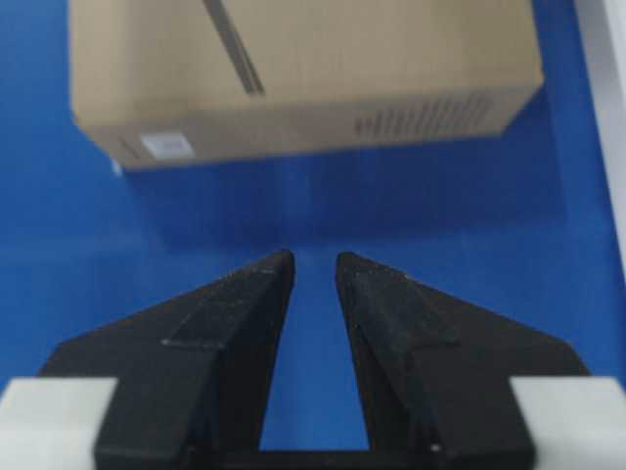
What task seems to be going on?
The gripper seems to be approaching an object to pick it up, though the exact task isn't clear.
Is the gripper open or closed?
Slightly open
Find the depth of the box at [304, 70]. Measure in millimeters. Answer in a sentence.
The depth of the box at [304, 70] is 282mm.
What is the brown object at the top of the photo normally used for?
Packing, storing or shipping things
